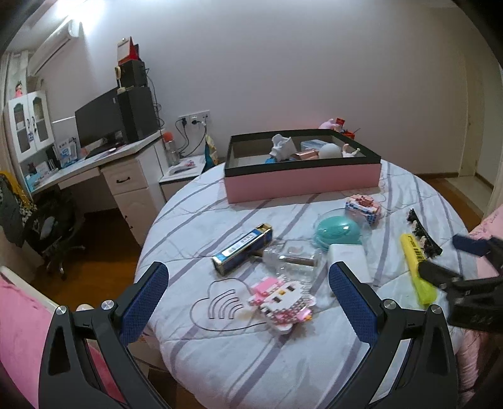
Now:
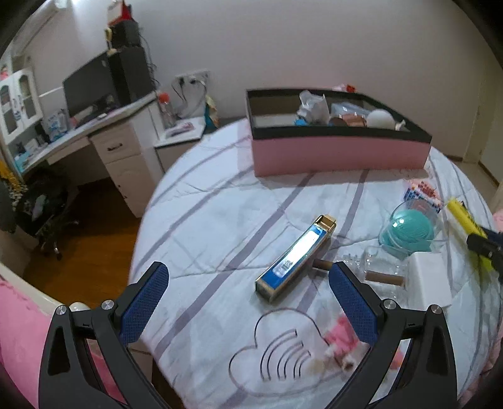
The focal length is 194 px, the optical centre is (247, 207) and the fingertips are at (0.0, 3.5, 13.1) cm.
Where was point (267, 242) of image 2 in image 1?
[226, 242]
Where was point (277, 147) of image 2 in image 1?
[243, 181]
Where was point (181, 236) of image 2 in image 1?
[173, 239]
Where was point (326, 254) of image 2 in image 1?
[263, 248]
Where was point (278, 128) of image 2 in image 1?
[246, 167]
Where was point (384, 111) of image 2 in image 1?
[335, 144]
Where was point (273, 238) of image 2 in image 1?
[230, 239]
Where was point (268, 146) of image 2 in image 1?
[236, 181]
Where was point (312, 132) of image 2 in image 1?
[271, 168]
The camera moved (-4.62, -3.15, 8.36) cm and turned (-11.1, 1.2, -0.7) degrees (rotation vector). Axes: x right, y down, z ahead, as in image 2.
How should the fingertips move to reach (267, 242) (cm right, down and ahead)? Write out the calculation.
Same point in image 1: (226, 242)
Lens distortion: small
Corrected for the turn = (226, 242) rotated by (11.1, -1.2, 0.7) degrees = (222, 204)
Disparity in x = 222 - 267 = -45 px
Pixels from centre = 222 - 247 = -25 px
Depth = (focal length * move right - pixels from centre * move ahead) / disparity = (194 * (-4.62) - (-25) * 8.36) / (-45) = (-896.28 - (-209)) / (-45) = -687.28 / (-45) = 15.3 cm
Right of the camera = (x - centre x) * depth / focal length = (267 - 247) * 15.3 / 194 = 1.6 cm
Down from the camera = (y - centre y) * depth / focal length = (242 - 207) * 15.3 / 194 = 2.8 cm
Offset = (right, down, depth) - fingertips = (1.6, 2.8, 15.3) - (0.0, 3.5, 13.1) = (1.6, -0.7, 2.2) cm
Between the fingers? no
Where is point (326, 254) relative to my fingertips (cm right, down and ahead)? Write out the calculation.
Same point in image 1: (263, 248)
Lens distortion: small
Corrected for the turn = (263, 248) rotated by (11.1, -1.2, 0.7) degrees = (258, 210)
Disparity in x = 258 - 326 = -68 px
Pixels from centre = 258 - 247 = 11 px
Depth = (focal length * move right - pixels from centre * move ahead) / disparity = (194 * (-4.62) - 11 * 8.36) / (-68) = (-896.28 - 91.96) / (-68) = -988.24 / (-68) = 14.5 cm
Right of the camera ~ 6.4 cm
Down from the camera ~ 3.8 cm
Offset = (right, down, depth) - fingertips = (6.4, 3.8, 14.5) - (0.0, 3.5, 13.1) = (6.4, 0.3, 1.4) cm
Between the fingers? no
